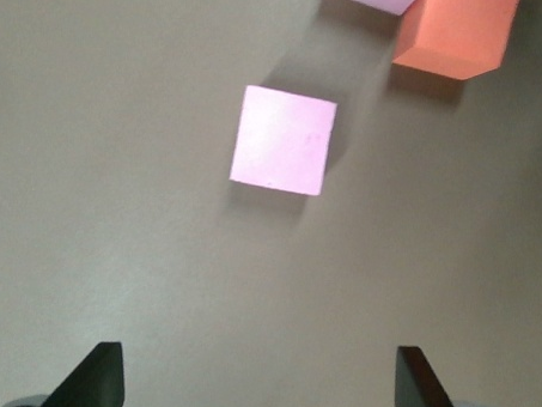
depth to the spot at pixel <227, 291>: 38.3 centimetres.
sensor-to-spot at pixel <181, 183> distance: 37.2 centimetres.
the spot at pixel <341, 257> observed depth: 37.7 centimetres.
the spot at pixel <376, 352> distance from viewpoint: 38.8 centimetres.
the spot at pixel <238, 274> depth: 38.1 centimetres.
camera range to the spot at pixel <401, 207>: 37.1 centimetres.
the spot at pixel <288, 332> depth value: 38.6 centimetres.
